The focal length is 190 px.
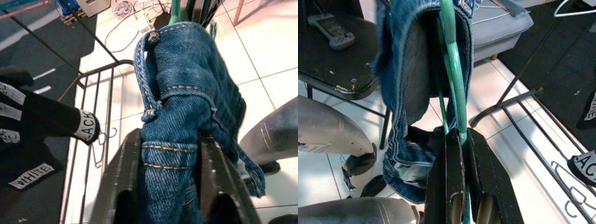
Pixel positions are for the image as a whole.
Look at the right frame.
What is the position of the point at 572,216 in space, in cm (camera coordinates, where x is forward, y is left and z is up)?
(77.5, -51.9, -44.0)

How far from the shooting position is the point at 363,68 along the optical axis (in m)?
0.641

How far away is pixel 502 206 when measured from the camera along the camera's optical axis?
0.061 metres

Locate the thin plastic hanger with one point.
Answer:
[453,79]

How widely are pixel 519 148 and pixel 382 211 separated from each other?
77.0cm

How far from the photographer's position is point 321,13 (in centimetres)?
72.6

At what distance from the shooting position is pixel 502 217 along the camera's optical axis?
0.198 feet

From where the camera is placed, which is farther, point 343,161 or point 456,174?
point 343,161

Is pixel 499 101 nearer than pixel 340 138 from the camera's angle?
No

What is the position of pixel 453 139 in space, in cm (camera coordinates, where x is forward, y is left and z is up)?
(8.6, -0.3, -1.4)

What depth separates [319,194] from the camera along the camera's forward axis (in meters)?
0.725

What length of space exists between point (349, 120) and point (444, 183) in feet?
1.372

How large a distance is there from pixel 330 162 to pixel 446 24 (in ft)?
2.982

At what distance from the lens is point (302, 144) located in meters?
0.335

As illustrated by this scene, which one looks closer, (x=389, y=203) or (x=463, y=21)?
(x=463, y=21)

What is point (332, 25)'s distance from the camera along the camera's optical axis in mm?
708

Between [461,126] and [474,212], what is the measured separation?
0.037 m

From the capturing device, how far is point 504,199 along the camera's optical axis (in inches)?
2.50
